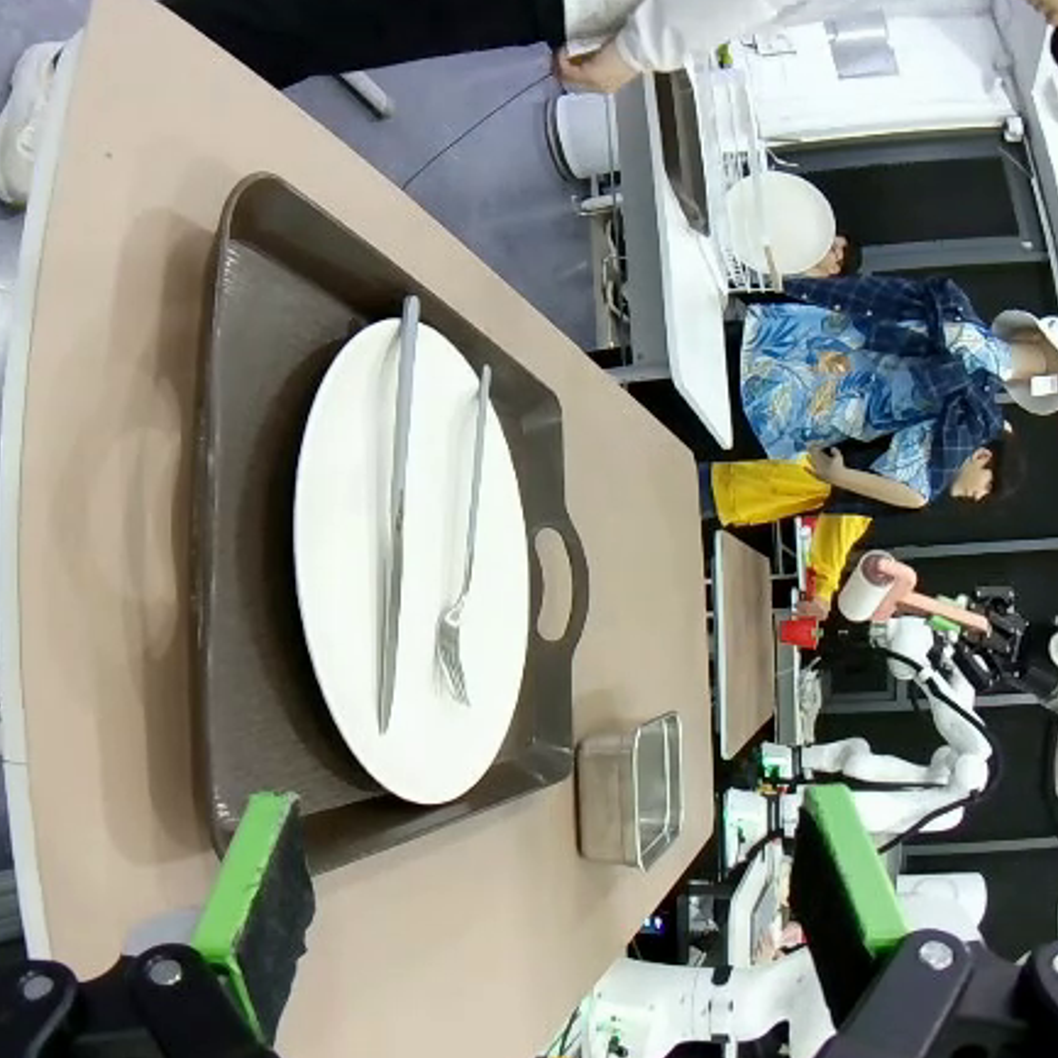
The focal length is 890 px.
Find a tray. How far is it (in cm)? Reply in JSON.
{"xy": [294, 282], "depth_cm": 39.7}
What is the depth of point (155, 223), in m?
0.31
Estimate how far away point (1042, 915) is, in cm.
399.1
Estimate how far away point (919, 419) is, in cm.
188.4
